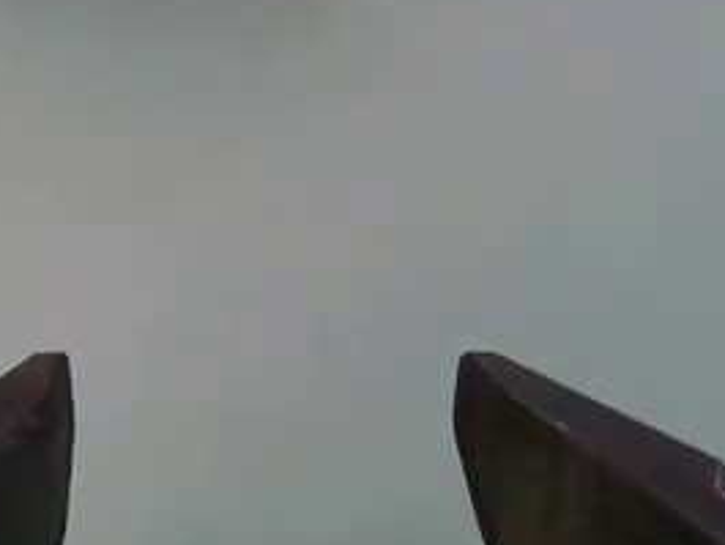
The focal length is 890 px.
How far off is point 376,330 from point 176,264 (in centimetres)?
6.0

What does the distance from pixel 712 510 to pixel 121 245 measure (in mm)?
198

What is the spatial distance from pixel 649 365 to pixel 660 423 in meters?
0.016

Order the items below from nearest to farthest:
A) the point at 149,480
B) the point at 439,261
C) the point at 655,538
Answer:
1. the point at 655,538
2. the point at 149,480
3. the point at 439,261

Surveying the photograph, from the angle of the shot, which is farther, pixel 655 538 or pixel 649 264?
pixel 649 264

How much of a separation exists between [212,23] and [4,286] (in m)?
0.105

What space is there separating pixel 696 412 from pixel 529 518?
0.199 meters

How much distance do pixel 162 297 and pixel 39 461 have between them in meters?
0.163

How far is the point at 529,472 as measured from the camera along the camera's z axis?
3.65 inches

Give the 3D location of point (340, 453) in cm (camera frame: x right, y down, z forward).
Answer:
(-0.7, 4.9, 24.5)

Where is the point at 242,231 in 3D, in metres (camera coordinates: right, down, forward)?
(-0.036, -0.012, 0.256)

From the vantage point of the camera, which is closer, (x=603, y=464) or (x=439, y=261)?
(x=603, y=464)

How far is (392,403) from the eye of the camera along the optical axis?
0.830 feet

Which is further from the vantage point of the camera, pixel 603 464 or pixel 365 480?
pixel 365 480

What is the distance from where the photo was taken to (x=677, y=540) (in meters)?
0.072

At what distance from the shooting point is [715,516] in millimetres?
73

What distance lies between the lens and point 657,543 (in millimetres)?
74

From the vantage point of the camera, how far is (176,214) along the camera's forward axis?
252 mm

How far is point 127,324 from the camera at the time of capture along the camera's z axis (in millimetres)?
239

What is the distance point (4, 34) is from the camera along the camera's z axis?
254mm

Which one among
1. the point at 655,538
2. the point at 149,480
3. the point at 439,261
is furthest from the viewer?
the point at 439,261

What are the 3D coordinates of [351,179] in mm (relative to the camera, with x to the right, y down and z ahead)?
(-5, -28, 270)

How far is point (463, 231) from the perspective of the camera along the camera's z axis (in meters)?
0.274
